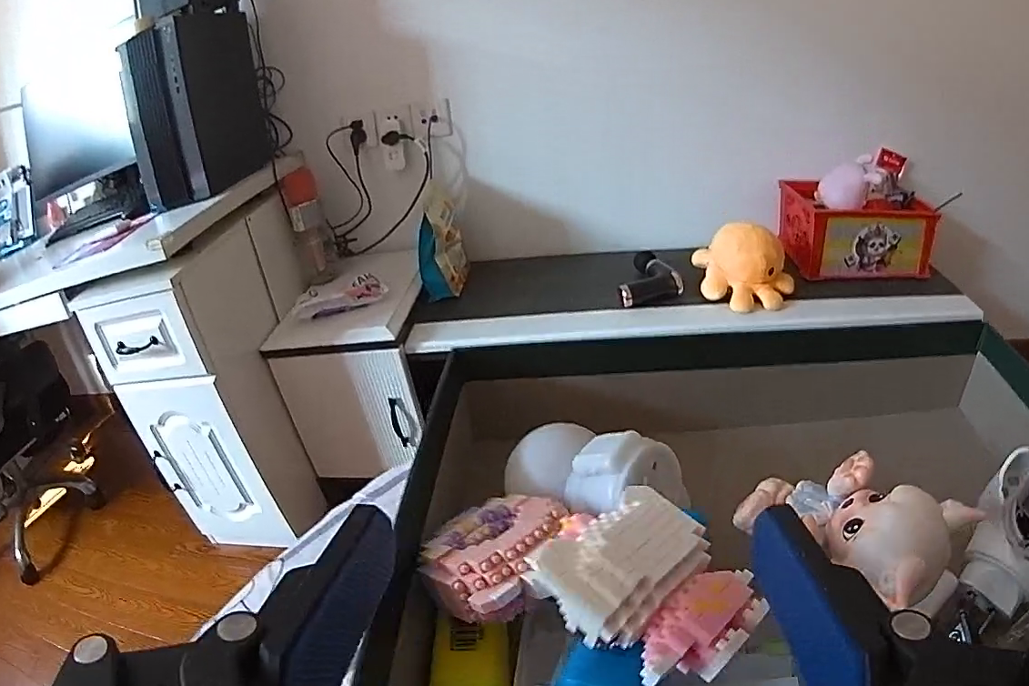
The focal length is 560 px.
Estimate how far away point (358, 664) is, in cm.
12.9
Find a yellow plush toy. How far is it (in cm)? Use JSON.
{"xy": [745, 254], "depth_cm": 100.0}
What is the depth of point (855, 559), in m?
0.14
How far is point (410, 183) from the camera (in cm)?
118.7
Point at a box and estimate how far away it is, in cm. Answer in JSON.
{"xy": [877, 241], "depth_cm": 105.2}
